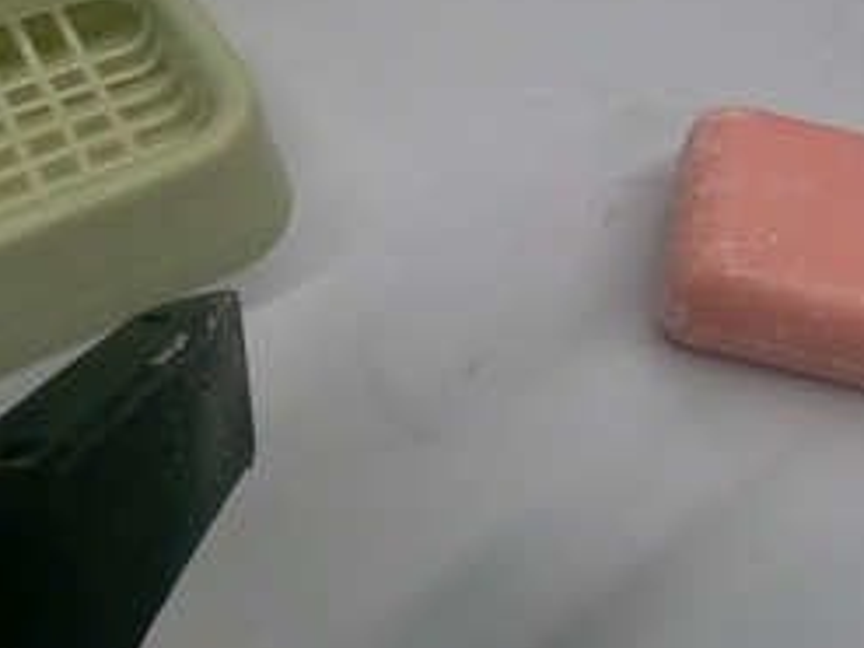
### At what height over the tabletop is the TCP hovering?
44 millimeters.

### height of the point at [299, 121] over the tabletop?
0 millimeters.

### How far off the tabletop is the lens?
141 millimeters.

